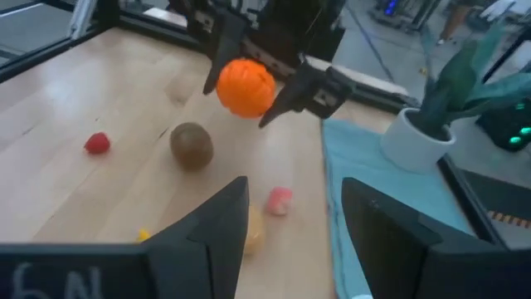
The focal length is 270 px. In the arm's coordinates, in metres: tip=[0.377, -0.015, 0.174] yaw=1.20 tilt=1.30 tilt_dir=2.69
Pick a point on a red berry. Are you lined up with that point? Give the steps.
Red berry: pixel (98, 144)
Spot straight below the gripper: below the image
Gap right in the image ≈ -0.169 m
Gap up in the image ≈ 0.181 m
Image right, in the arm's axes = (cos(yaw), sin(yaw)) = (cos(1.20), sin(1.20)) = (0.362, 0.932)
Image up, in the arm's axes = (-sin(yaw), cos(yaw)) = (-0.932, 0.362)
Move = gap right × image right + gap up × image up = -0.169 × (0.362, 0.932) + 0.181 × (-0.932, 0.362) = (-0.230, -0.092) m
New position = tip + move = (0.377, -0.015) + (-0.230, -0.092) = (0.147, -0.107) m
Distance to move = √((-0.230)² + (-0.092)²) = 0.248 m
Lined up (within 0.02 m)? 0.248 ≥ 0.02, so no
